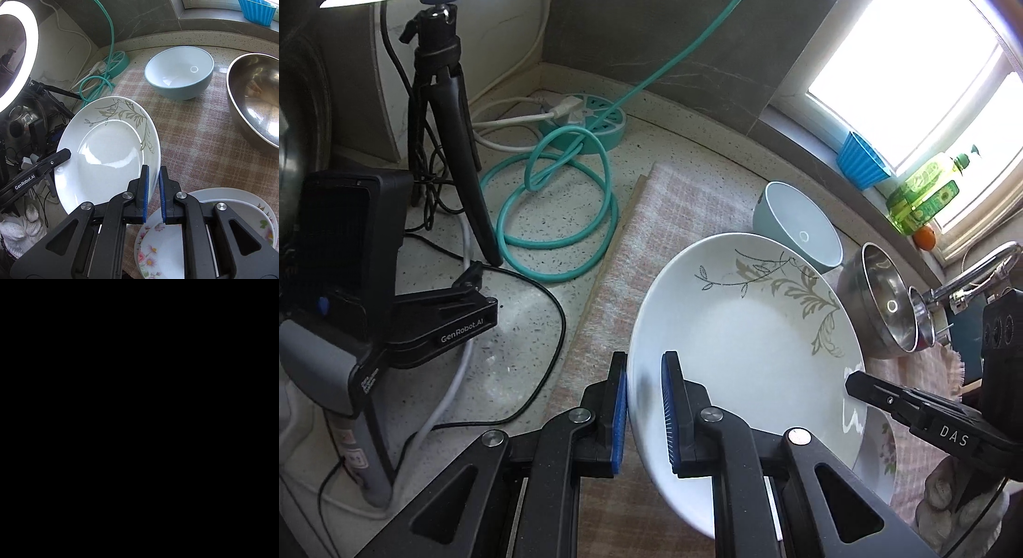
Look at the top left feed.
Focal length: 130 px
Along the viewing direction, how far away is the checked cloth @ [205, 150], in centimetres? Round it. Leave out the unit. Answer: 17
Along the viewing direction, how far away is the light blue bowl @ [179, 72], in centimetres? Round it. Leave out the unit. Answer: 20
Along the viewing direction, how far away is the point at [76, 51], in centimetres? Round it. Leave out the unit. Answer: 38
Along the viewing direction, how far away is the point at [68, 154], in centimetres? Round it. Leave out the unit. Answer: 19
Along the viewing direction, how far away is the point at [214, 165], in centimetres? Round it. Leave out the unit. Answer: 16
